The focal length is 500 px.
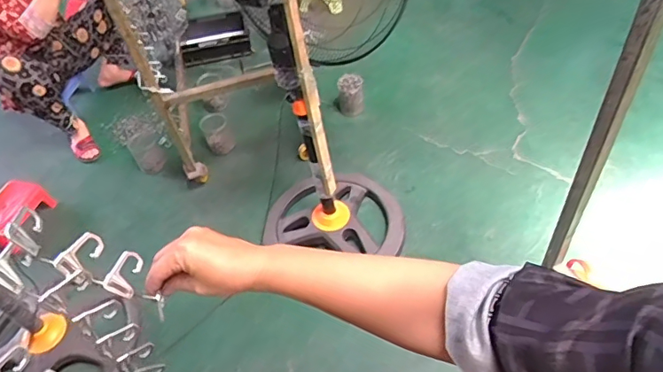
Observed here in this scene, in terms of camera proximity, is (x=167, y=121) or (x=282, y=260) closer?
(x=282, y=260)

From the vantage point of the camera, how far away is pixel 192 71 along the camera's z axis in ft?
8.061

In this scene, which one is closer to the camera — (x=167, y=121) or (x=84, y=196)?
(x=167, y=121)

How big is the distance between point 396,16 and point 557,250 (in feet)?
2.143

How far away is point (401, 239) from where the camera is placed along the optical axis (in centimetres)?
165.6

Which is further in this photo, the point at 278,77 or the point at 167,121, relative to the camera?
the point at 167,121

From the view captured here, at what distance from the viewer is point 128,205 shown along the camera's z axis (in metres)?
2.114

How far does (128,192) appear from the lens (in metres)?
2.122

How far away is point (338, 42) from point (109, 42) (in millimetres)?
1451

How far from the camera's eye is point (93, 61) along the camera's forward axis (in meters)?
2.330

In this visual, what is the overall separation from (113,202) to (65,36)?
75.9 centimetres

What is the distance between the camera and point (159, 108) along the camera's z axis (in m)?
1.608

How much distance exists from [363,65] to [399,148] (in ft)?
2.073

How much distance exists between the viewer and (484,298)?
373mm

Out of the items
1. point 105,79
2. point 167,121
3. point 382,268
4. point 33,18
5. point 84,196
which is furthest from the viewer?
point 105,79

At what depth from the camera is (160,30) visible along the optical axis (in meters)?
1.998

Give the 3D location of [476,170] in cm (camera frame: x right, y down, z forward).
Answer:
(54.4, -5.8, 187.3)

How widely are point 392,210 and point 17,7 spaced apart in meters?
1.605

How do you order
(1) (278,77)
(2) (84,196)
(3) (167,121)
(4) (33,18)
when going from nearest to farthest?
1. (1) (278,77)
2. (3) (167,121)
3. (4) (33,18)
4. (2) (84,196)

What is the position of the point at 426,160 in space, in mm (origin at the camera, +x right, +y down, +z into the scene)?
(362, -96, 1895)

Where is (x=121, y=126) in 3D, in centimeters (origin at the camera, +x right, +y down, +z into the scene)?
(-93.2, -26.6, 221.6)

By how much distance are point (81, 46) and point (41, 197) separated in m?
0.733

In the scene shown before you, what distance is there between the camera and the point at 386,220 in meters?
1.685
